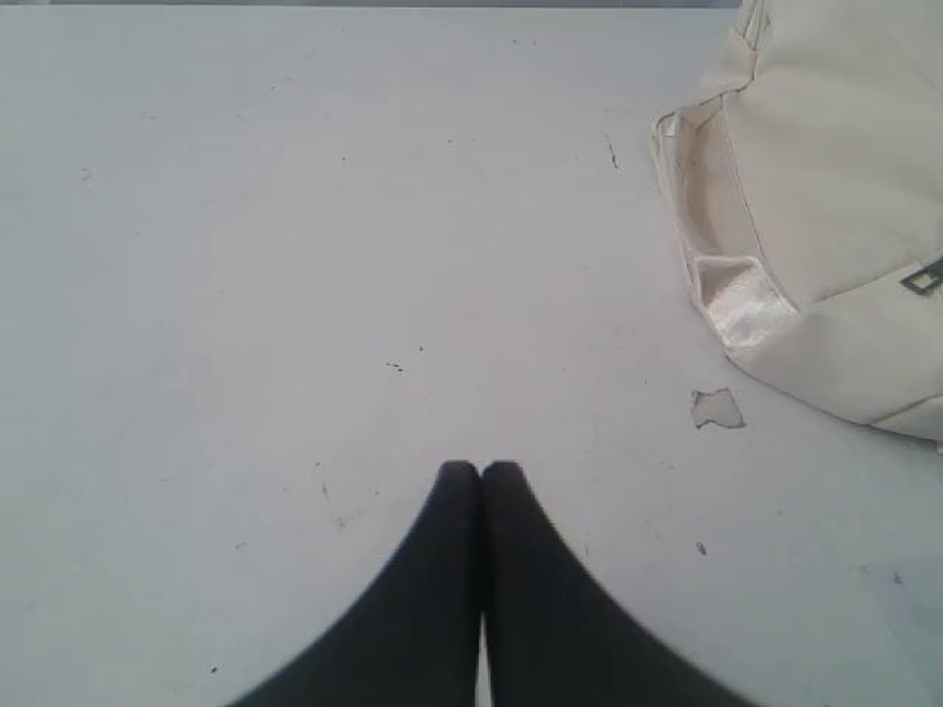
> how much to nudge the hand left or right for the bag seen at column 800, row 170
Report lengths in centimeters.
16.0 right
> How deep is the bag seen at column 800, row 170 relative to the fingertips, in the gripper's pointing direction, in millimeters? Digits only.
260
